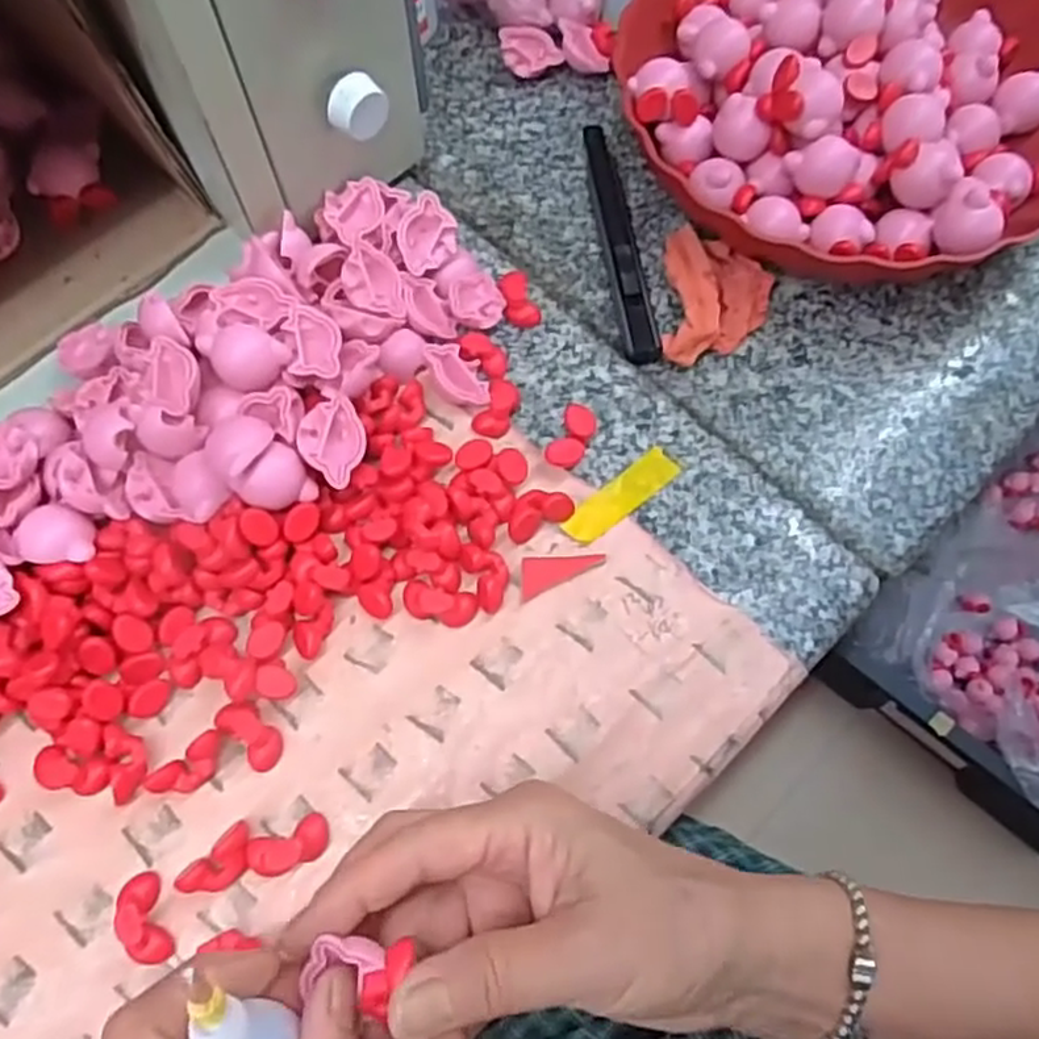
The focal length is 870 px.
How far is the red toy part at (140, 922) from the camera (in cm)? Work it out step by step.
Edge pixels: (136, 875), (156, 964)
Physical span across the line of sight ~ 3.4 cm
Apparent span = sqrt((156 - 136)**2 + (964 - 875)**2) = 91 px
Distance = focal length * physical span / apparent span = 870 * 3.4 / 91 = 32.5 cm
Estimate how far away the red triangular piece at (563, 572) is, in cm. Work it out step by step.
Edge pixels: (520, 599), (605, 556)
Physical span across the line of sight ~ 4.1 cm
Apparent span = sqrt((605 - 520)**2 + (599 - 556)**2) = 95 px
Distance = focal length * physical span / apparent span = 870 * 4.1 / 95 = 37.5 cm
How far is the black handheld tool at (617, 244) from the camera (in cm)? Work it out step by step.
Edge pixels: (594, 125), (646, 364)
Physical span across the line of sight ~ 12.6 cm
Apparent span = sqrt((646 - 594)**2 + (364 - 125)**2) = 245 px
Distance = focal length * physical span / apparent span = 870 * 12.6 / 245 = 44.7 cm
